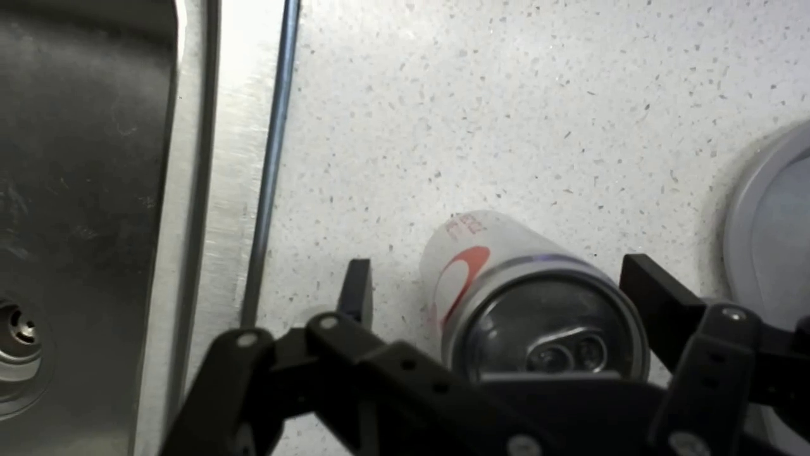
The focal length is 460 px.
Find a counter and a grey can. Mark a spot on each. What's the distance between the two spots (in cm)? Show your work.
Counter: pixel (405, 126), depth ≈ 21.5 cm
Grey can: pixel (532, 304), depth ≈ 12.6 cm
Difference in the image plane ≈ 7.6 cm
Depth difference = 21.5 - 12.6 = 8.9 cm
Distance = √(difference in the image plane² + depth difference²) = √(7.6² + 8.9²) = 11.7 cm
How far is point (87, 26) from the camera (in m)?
0.311
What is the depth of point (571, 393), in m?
0.089
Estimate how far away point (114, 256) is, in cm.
34.7
